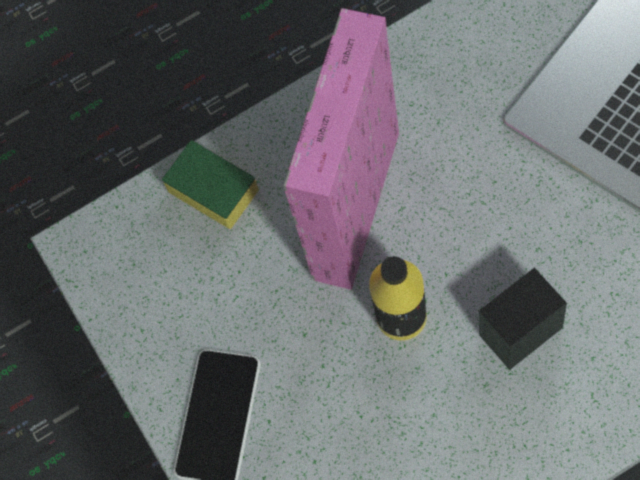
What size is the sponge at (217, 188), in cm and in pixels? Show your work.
Actual size ≈ 10.6 cm
Edge pixels: (174, 162), (246, 205)
Size in pixels = √((246 - 174)² + (205 - 162)²) = 84 px
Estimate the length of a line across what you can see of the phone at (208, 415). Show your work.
Actual size ≈ 7.8 cm
Edge pixels: (186, 411), (248, 423)
Size in pixels = √((248 - 186)² + (423 - 411)²) = 63 px
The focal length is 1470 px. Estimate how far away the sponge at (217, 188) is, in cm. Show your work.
Depth = focal length · actual size / size in pixels = 1470 · 10.6 / 84 = 185.5 cm
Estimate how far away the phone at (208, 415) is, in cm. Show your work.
Depth = focal length · actual size / size in pixels = 1470 · 7.8 / 63 = 182.0 cm
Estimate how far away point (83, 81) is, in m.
2.68
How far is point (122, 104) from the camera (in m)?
2.66
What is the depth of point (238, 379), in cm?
177.1
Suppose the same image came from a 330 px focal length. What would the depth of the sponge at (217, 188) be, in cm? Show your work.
Depth = focal length · actual size / size in pixels = 330 · 10.6 / 84 = 41.6 cm
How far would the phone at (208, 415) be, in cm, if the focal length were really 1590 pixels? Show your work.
Depth = focal length · actual size / size in pixels = 1590 · 7.8 / 63 = 196.9 cm
